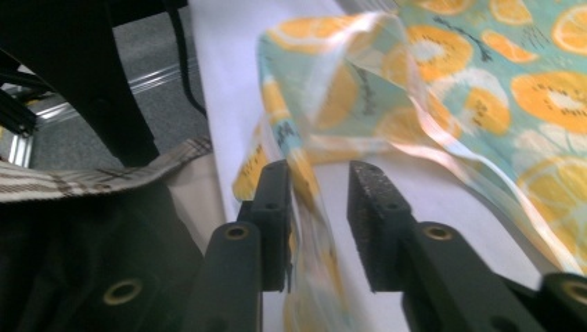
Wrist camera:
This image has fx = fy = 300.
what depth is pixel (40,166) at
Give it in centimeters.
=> 119.9 cm, roughly.
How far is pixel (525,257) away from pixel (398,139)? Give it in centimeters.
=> They're about 7.5 cm apart.
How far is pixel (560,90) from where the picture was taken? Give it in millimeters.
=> I'd estimate 156 mm.
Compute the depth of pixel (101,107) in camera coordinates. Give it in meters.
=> The camera is 0.402 m from pixel (101,107).
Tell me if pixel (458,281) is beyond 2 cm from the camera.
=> yes
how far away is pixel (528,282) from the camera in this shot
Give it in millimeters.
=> It's 124 mm away.
